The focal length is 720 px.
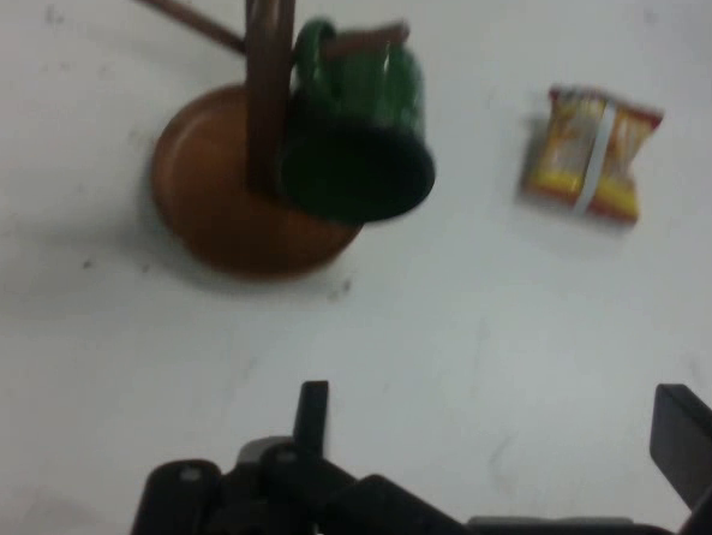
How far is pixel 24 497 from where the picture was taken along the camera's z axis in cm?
40.5

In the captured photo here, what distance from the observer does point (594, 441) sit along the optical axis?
465mm

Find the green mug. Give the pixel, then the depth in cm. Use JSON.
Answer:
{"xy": [354, 141], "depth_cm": 41.2}

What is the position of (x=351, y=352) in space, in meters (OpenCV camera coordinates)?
(-0.003, 0.055, 0.466)

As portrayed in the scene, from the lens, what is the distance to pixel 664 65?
60.2cm

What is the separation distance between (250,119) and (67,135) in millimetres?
160

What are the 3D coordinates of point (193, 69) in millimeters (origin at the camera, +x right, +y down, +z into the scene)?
(-118, -145, 537)

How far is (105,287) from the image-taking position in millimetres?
460

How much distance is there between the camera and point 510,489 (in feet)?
1.461

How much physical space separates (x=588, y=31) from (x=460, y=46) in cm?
11.4

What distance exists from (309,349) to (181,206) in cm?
12.7

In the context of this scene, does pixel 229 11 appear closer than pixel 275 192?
No

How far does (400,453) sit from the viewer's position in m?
0.444

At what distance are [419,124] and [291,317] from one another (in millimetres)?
152

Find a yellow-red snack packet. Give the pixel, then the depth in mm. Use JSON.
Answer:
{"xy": [590, 153], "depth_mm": 516}

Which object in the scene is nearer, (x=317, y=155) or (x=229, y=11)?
(x=317, y=155)

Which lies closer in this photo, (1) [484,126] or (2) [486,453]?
(2) [486,453]

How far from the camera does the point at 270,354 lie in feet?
1.502

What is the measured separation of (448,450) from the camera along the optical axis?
450mm
